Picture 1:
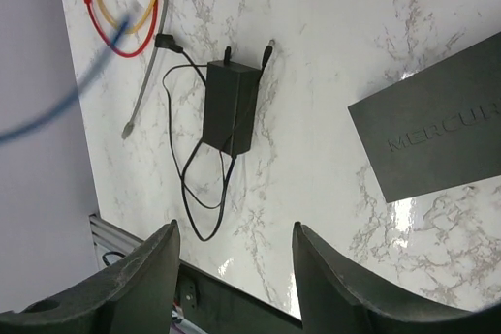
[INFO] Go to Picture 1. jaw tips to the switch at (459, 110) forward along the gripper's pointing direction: 15 cm
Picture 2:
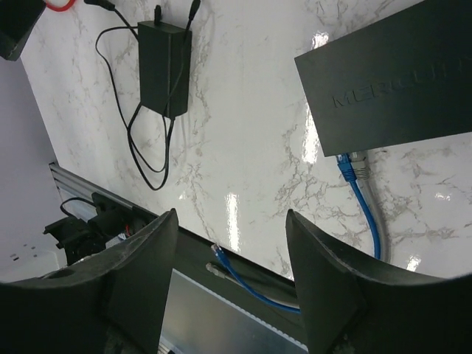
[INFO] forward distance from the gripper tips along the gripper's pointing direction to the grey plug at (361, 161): 11 cm
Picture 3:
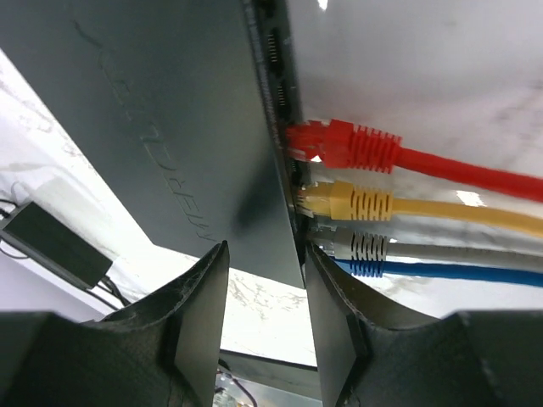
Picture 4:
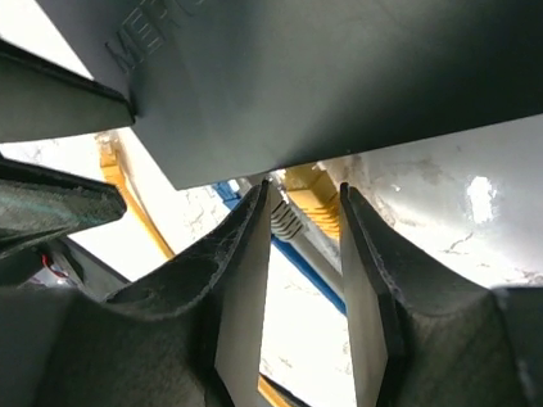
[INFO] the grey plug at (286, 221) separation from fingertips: 2 cm
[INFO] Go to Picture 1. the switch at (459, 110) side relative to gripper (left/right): right
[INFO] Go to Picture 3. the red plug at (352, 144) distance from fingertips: 7 cm
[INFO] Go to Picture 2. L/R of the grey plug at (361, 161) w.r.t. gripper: right
